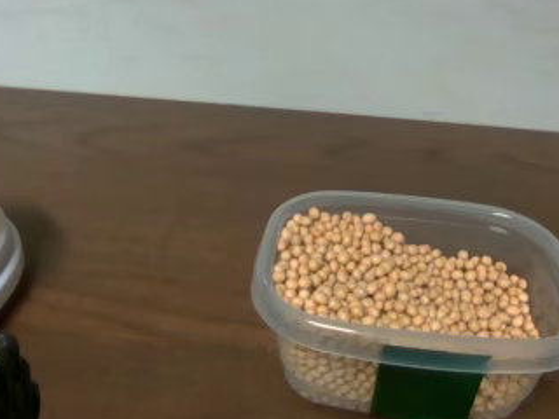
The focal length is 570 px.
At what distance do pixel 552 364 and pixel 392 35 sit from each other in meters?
0.41

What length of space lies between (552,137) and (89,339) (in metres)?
0.48

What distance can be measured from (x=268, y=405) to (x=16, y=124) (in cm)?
42.1

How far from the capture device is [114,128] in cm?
56.8

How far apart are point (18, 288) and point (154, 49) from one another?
320mm

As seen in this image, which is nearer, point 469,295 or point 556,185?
point 469,295

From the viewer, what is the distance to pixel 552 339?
0.780ft

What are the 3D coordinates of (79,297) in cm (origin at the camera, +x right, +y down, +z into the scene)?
(-12.4, 5.5, 36.1)

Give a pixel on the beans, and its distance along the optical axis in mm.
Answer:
[404, 273], 298 mm

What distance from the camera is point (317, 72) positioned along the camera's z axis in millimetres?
595

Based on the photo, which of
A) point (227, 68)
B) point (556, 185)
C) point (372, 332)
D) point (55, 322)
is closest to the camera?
point (372, 332)

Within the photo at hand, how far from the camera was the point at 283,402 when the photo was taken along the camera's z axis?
0.971 ft

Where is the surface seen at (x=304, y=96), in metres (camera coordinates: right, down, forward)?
(0.028, -0.122, 0.611)

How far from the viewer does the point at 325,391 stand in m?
0.28

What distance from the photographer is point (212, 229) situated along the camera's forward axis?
0.42m

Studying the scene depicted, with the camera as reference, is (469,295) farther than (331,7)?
No

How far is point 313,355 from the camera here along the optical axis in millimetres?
266

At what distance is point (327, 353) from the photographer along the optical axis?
0.26 meters

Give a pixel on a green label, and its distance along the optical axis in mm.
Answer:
(428, 391), 262 mm
